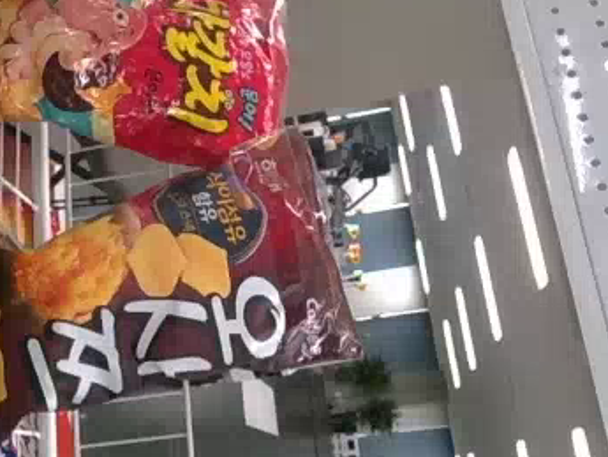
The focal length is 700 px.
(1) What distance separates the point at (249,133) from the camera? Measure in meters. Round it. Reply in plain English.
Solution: The estimated depth of the point at (249,133) from the camera is 0.46 meters.
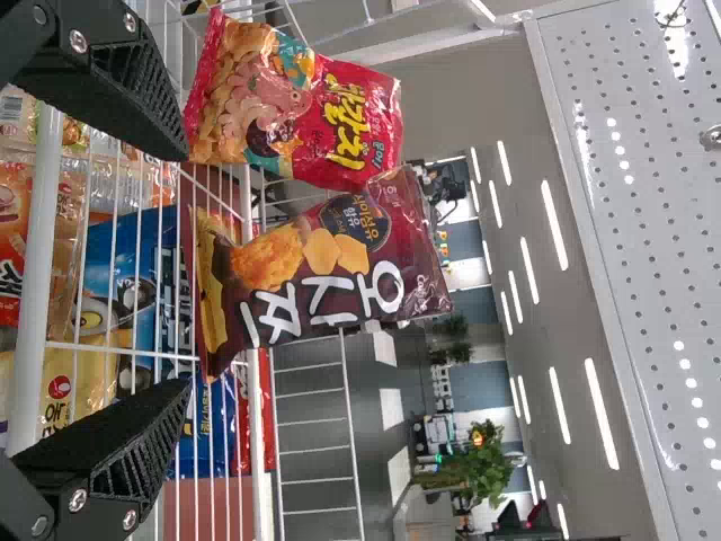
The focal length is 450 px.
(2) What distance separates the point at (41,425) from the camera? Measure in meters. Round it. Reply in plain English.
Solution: The estimated depth of the point at (41,425) from the camera is 0.32 meters.
